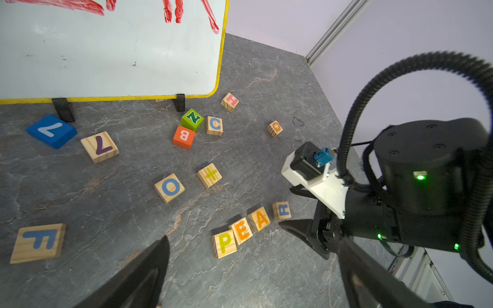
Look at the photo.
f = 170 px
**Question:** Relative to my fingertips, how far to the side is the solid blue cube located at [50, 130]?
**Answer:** Lining my fingers up with the solid blue cube located at [50, 130] takes a sideways move of 0.244 metres left.

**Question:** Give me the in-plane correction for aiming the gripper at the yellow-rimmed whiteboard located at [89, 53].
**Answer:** For a straight-on approach to the yellow-rimmed whiteboard, shift the end effector 0.201 metres left and 0.094 metres up.

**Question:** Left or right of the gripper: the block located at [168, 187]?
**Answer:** Measured against the claw, the block located at [168, 187] lies left.

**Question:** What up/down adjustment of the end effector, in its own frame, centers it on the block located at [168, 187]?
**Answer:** The up/down move of the end effector in its own frame that lines it up with the block located at [168, 187] is 0.071 metres down.

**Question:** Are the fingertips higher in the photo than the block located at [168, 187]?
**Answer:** No.

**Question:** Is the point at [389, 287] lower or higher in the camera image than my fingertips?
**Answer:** The point at [389, 287] is lower in the camera image.

